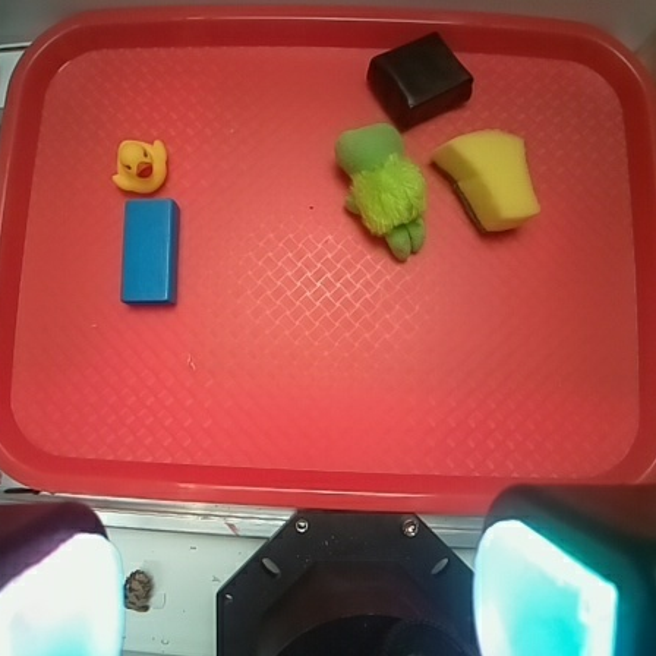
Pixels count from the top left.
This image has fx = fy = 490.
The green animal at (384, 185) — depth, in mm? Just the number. 262
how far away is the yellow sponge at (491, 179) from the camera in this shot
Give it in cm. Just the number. 26.2
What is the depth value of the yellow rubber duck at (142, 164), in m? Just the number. 0.280
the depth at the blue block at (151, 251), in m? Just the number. 0.281
